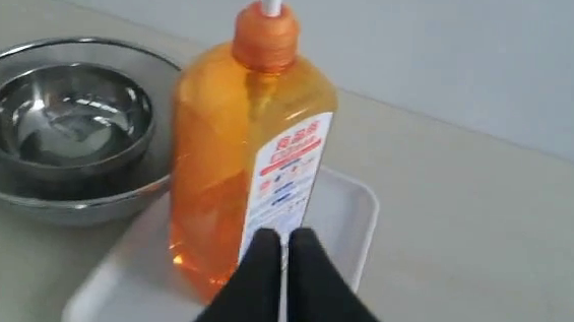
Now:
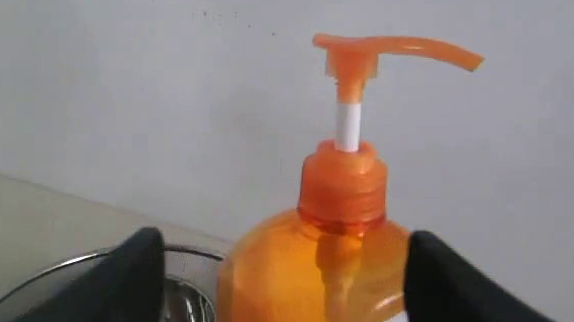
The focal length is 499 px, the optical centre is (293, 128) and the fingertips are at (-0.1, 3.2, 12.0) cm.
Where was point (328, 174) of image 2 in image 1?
[255, 32]
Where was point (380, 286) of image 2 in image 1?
[289, 107]
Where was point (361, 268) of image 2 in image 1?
[276, 95]
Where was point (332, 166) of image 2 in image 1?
[259, 27]
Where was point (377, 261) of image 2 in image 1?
[288, 90]
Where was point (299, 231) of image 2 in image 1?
[232, 67]
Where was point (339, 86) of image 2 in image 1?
out of view
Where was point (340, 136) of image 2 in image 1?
[266, 3]
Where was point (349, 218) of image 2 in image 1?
[269, 64]
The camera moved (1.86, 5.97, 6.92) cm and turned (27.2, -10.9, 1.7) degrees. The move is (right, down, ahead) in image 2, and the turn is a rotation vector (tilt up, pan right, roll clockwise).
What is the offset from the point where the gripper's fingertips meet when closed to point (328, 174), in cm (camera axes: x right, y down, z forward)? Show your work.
In image 1: (255, 32)
Lens distortion: small
With the camera's turn undone = (255, 32) rotated by (-27.2, 10.9, -1.7) degrees = (353, 275)
Shift in y = 275 - 174 = 101 px
Pixels from centre = 275 - 128 = 147 px
Depth = (focal length * move down - pixels from centre * move ahead) / shift = (499 * 5.97 - 147 * 6.92) / 101 = (2979.03 - 1017.24) / 101 = 1961.79 / 101 = 19.4 cm
Right of the camera = (x - centre x) * depth / focal length = (328 - 293) * 19.4 / 499 = 1.4 cm
Down from the camera = (y - centre y) * depth / focal length = (174 - 128) * 19.4 / 499 = 1.8 cm
From the fingertips = (right, down, depth) - fingertips = (1.4, 1.8, 19.4) - (-0.1, 3.2, 12.0) = (1.5, -1.4, 7.4) cm
Would closing now pinch that exact spot? no
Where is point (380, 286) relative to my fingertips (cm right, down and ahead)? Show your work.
In image 1: (289, 107)
Lens distortion: small
With the camera's turn undone = (289, 107) rotated by (-27.2, 10.9, -1.7) degrees = (395, 360)
Shift in y = 360 - 286 = 74 px
Pixels from centre = 360 - 128 = 232 px
Depth = (focal length * move down - pixels from centre * move ahead) / shift = (499 * 5.97 - 232 * 6.92) / 74 = (2979.03 - 1605.44) / 74 = 1373.59 / 74 = 18.6 cm
Right of the camera = (x - centre x) * depth / focal length = (380 - 293) * 18.6 / 499 = 3.2 cm
Down from the camera = (y - centre y) * depth / focal length = (286 - 128) * 18.6 / 499 = 5.9 cm
From the fingertips = (right, down, depth) - fingertips = (3.2, 5.9, 18.6) - (-0.1, 3.2, 12.0) = (3.3, 2.7, 6.6) cm
Would closing now pinch that exact spot? no
